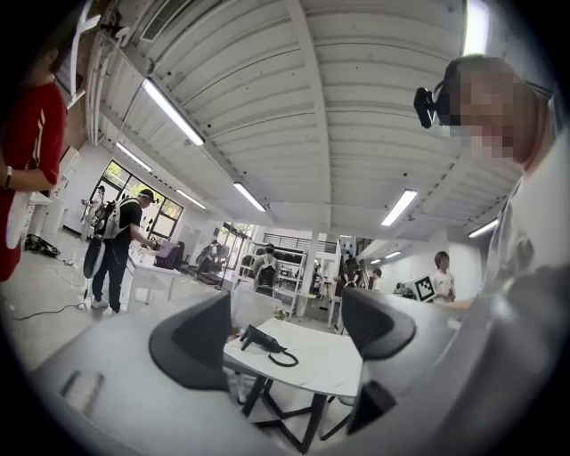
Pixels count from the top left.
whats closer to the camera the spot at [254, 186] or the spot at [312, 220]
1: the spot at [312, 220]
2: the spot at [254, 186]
2
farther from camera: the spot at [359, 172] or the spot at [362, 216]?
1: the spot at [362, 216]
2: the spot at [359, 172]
1
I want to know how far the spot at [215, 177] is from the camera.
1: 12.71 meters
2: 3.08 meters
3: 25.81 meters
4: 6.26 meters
2
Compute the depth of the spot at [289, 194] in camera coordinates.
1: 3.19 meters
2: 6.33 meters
1
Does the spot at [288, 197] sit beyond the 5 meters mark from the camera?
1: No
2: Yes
1
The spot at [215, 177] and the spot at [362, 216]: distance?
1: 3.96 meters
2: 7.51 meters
1
